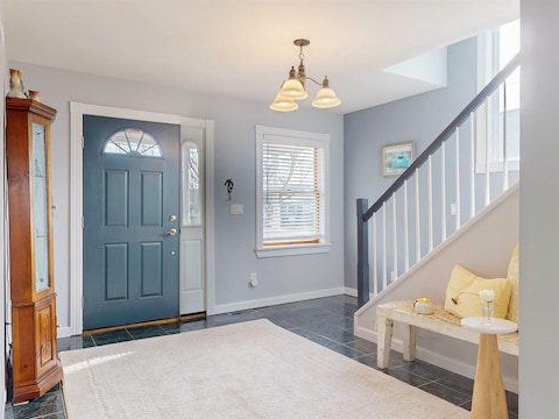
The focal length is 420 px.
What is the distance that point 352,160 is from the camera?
5.44 metres

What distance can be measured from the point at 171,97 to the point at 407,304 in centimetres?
305

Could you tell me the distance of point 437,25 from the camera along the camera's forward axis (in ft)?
9.26

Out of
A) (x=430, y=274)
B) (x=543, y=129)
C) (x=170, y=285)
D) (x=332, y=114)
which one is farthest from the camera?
(x=332, y=114)

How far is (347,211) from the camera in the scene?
5.56m

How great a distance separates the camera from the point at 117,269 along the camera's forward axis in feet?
13.2

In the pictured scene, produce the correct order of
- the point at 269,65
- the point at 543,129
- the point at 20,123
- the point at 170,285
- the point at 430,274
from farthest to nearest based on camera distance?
the point at 170,285
the point at 269,65
the point at 430,274
the point at 20,123
the point at 543,129

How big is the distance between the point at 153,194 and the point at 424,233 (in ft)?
9.35

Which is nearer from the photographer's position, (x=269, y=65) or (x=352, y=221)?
(x=269, y=65)

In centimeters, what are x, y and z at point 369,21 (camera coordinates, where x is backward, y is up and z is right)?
(-278, 126, 61)

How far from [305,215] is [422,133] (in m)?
1.74

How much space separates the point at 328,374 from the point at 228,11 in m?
2.48

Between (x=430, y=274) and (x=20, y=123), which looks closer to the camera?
(x=20, y=123)

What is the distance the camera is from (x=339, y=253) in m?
5.53

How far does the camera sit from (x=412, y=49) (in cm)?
327

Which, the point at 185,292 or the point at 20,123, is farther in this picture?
the point at 185,292

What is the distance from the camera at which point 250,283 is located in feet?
15.8

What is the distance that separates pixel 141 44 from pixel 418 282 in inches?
110

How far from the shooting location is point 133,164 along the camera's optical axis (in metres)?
4.11

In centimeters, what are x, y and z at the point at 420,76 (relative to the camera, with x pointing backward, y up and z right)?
(-406, 131, 139)

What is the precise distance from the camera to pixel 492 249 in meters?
2.68

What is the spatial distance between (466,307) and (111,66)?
345 cm

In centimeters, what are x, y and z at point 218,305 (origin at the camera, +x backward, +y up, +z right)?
(-459, -105, -67)
